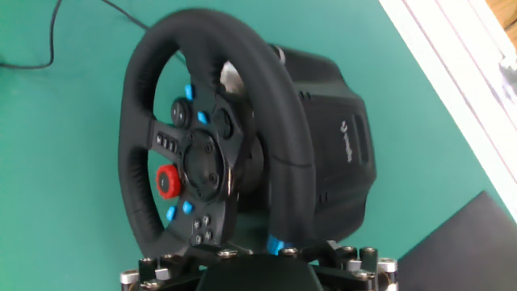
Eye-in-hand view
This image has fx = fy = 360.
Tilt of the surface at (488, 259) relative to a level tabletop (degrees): 2°
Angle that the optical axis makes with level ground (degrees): 87°
